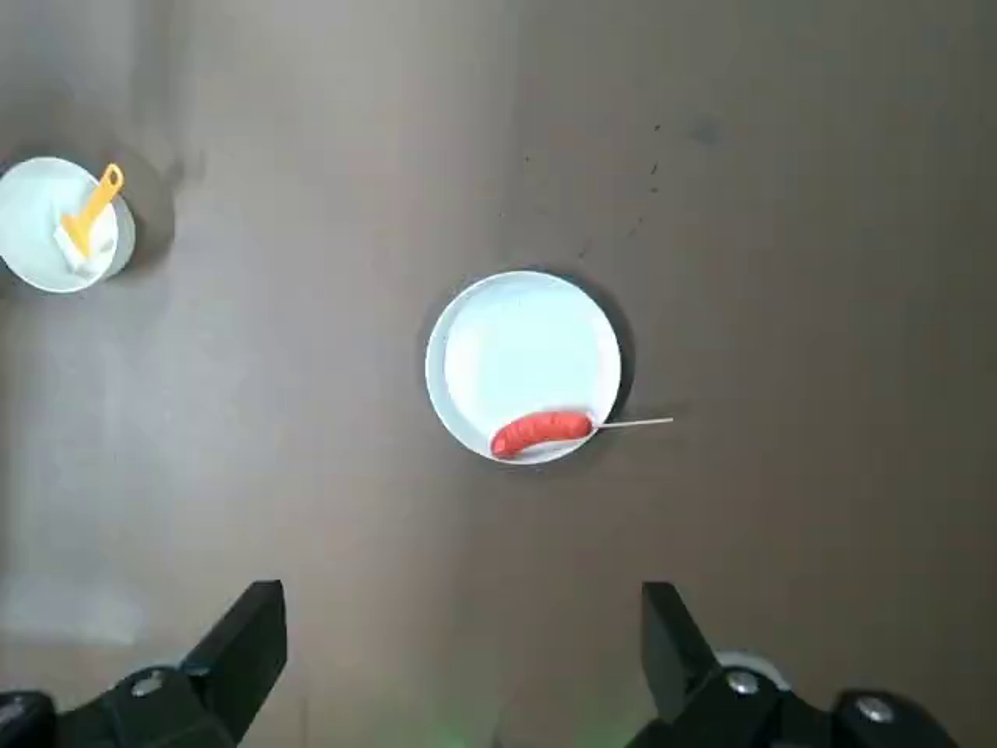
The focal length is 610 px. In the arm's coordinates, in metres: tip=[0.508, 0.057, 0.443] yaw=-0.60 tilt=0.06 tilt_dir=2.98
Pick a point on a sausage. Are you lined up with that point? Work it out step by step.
Sausage: at (531, 429)
Going straight down, the gripper lands at: (515, 370)
Offset right in the picture: about 0.015 m
Offset up in the picture: about -0.053 m
Picture right, in the arm's axes = (cos(yaw), sin(yaw)) = (cos(-0.60), sin(-0.60)) = (0.825, -0.565)
Picture up, in the arm's axes = (-sin(yaw), cos(yaw)) = (0.565, 0.825)
Move = offset right * picture right + offset up * picture up = 0.015 * (0.825, -0.565) + (-0.053) * (0.565, 0.825) = (-0.018, -0.052) m
Target = tip + move = (0.508, 0.057) + (-0.018, -0.052) = (0.490, 0.005) m
Distance to move = sqrt((-0.018)^2 + (-0.052)^2) = 0.055 m
Lined up (within 0.02 m)? 0.055 >= 0.02, so no
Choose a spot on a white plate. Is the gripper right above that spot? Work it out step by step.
White plate: at (524, 343)
Going straight down, the gripper lands at: (515, 370)
Offset right in the picture: about 0.009 m
Offset up in the picture: about 0.026 m
Picture right, in the arm's axes = (cos(yaw), sin(yaw)) = (cos(-0.60), sin(-0.60)) = (0.825, -0.565)
Picture up, in the arm's axes = (-sin(yaw), cos(yaw)) = (0.565, 0.825)
Move = offset right * picture right + offset up * picture up = 0.009 * (0.825, -0.565) + 0.026 * (0.565, 0.825) = (0.022, 0.016) m
Target = tip + move = (0.508, 0.057) + (0.022, 0.016) = (0.530, 0.073) m
Distance to move = sqrt(0.022^2 + 0.016^2) = 0.027 m
Lined up (within 0.02 m)? 0.027 >= 0.02, so no
